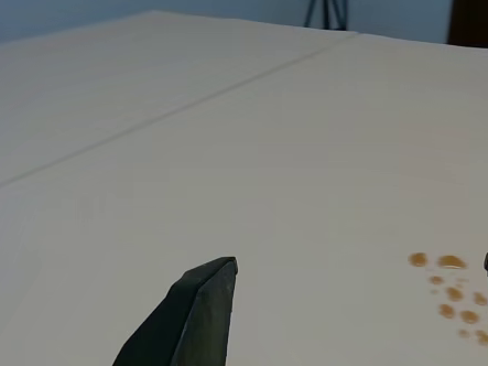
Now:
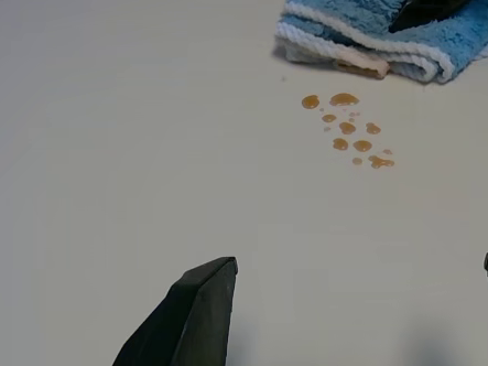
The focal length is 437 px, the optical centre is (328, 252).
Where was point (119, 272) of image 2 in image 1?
out of view
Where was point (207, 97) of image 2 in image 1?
[321, 225]
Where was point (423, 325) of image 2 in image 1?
out of view
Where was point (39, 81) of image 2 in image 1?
[185, 192]
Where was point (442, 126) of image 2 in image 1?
out of view
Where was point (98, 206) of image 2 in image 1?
hidden
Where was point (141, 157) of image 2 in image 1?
[259, 269]
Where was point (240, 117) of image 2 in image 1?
[348, 247]
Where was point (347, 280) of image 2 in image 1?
out of view
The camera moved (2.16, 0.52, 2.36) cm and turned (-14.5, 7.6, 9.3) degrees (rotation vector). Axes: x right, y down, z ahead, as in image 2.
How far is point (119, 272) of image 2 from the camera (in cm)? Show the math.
In image 1: out of view, so can't triangulate
Depth by eye ≈ 19.9 cm
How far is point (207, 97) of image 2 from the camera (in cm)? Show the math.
In image 1: (321, 225)
Lens distortion: small
With the camera's turn undone = (321, 225) rotated by (14.5, -7.6, -9.3) degrees = (247, 116)
Shift in x = 247 − 207 = 40 px
Pixels from centre = 247 − 328 = -81 px
Depth = (focal length × move right − pixels from centre × move ahead) ÷ shift = (437 × 2.16 − (-81) × 2.36) ÷ 40 = (943.92 − (-191.16)) ÷ 40 = 1135.08 ÷ 40 = 28.4 cm
